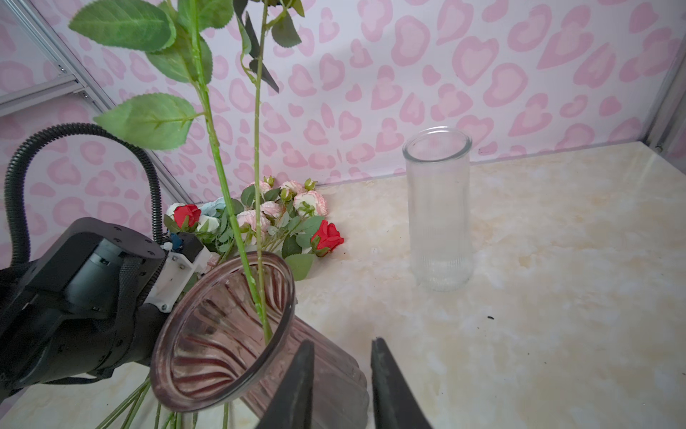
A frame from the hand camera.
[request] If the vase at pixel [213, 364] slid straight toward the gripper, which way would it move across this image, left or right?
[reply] right
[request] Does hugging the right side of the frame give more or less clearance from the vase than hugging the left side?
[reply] more
